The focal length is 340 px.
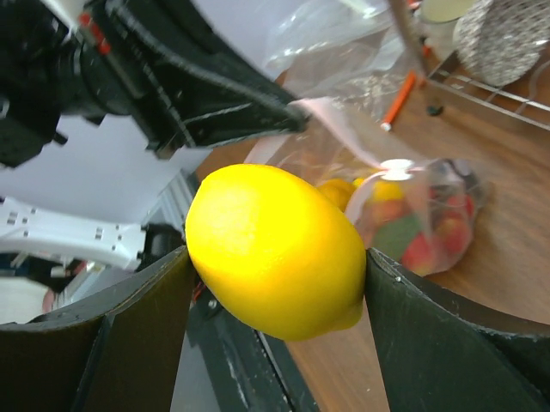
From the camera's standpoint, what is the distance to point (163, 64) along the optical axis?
19.9cm

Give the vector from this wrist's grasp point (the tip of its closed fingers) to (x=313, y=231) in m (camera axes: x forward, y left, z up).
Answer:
(-0.028, -0.013, 0.011)

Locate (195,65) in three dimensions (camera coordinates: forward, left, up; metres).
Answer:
(0.191, 0.049, 0.083)

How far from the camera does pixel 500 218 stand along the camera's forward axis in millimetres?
392

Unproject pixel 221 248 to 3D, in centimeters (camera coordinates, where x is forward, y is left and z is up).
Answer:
(12.1, 2.2, -1.3)

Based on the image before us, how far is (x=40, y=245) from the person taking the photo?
1.485ft

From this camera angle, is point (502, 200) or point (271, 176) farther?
point (502, 200)

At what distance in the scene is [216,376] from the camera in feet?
1.763

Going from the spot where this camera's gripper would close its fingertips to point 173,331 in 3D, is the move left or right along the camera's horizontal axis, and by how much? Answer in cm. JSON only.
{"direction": "left", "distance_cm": 3.6}

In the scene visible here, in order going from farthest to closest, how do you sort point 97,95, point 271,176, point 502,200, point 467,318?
point 502,200
point 97,95
point 271,176
point 467,318

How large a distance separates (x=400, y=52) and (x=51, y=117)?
0.512 m

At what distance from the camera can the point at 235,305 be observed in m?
0.125

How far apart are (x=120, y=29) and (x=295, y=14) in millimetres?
600

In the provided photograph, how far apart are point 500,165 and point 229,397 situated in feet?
1.635

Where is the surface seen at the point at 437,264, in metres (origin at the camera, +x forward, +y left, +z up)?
(0.303, -0.140, -0.048)

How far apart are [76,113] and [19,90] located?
0.037 meters

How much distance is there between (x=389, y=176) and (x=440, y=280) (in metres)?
0.273

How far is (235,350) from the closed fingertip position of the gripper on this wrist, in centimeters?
44.5

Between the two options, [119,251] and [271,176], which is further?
[119,251]

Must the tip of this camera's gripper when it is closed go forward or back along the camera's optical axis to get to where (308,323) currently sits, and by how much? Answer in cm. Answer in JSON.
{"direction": "back", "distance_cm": 2.6}

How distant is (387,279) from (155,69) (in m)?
0.176

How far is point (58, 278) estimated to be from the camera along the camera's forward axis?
1.809m

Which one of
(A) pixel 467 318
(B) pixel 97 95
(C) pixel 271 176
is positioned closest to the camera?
(A) pixel 467 318

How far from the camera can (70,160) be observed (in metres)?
0.687

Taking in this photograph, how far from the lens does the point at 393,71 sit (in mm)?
546

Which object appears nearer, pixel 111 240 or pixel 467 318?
pixel 467 318

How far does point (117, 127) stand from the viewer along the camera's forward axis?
69.1 centimetres
